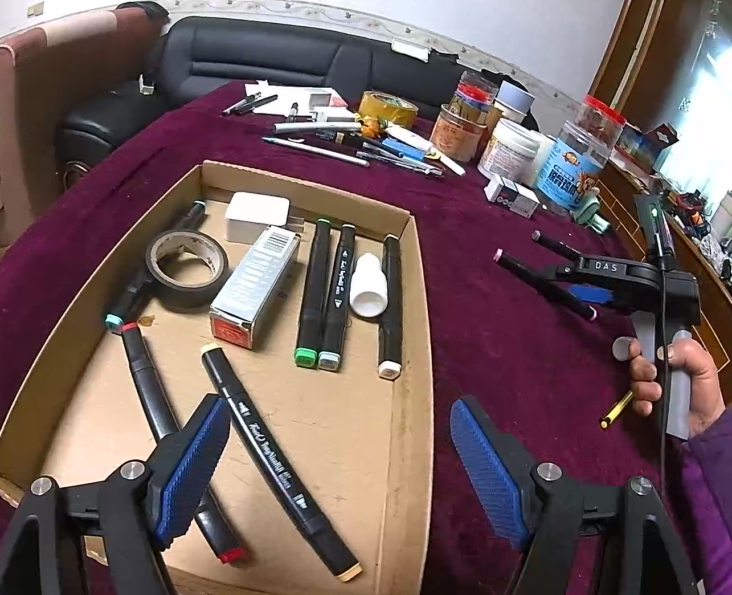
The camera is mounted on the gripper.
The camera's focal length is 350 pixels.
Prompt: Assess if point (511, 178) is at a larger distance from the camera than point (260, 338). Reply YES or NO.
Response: YES

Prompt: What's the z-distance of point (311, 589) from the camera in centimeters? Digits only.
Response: 12.3

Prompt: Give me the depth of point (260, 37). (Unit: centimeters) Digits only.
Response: 115.8

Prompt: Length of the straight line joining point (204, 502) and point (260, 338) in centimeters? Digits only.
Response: 11.0

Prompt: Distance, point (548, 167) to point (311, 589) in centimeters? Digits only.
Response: 65.1

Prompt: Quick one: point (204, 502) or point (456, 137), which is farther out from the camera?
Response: point (456, 137)

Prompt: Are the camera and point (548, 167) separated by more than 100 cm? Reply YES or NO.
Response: NO

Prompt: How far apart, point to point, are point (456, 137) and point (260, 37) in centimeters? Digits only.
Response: 121.4

